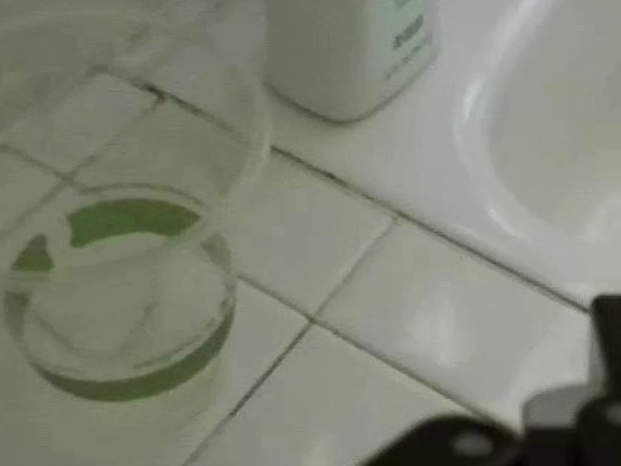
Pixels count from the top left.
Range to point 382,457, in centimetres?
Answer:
That's 11.9 centimetres.
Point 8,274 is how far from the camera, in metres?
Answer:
Around 0.270 metres.
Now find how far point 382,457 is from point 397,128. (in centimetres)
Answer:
My estimate is 32.2 centimetres.
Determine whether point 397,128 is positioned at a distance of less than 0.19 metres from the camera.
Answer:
No.
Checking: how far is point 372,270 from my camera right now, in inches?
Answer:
Depth: 15.4 inches.
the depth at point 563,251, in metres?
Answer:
Looks like 0.390 metres.
